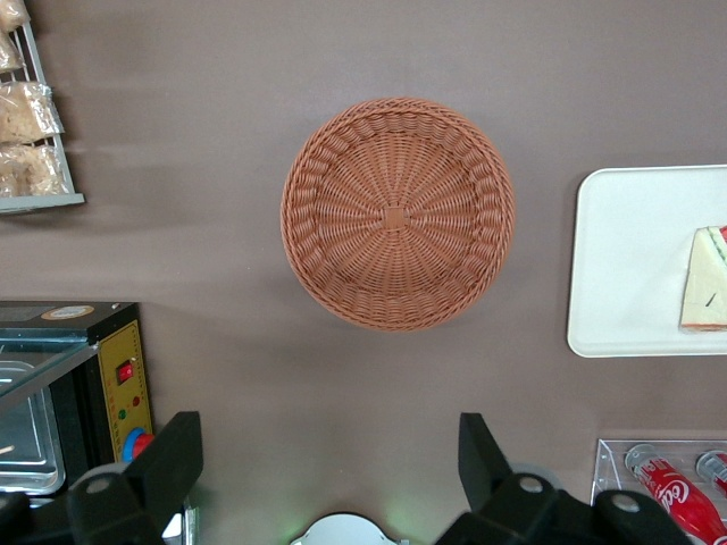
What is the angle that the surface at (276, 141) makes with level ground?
0 deg
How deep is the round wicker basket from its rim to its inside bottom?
4.7cm
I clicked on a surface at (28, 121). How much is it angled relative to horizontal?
11 deg
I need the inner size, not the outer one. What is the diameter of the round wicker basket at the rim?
27.5cm
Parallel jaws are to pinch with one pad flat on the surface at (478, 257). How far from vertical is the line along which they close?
52 deg
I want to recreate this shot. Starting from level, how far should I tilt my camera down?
77 deg
